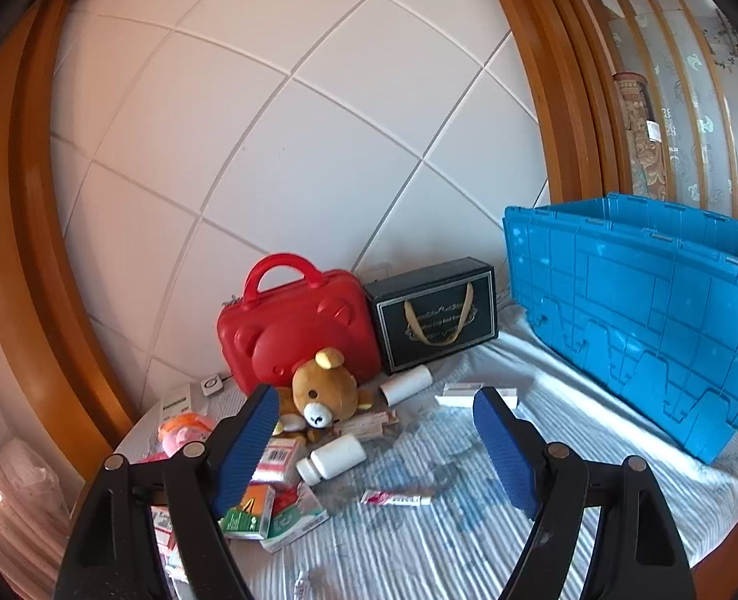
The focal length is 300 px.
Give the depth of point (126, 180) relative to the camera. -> 55.3 cm
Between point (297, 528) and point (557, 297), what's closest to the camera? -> Point (297, 528)
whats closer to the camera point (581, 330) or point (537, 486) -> Point (537, 486)
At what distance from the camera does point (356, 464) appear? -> 42.0 cm
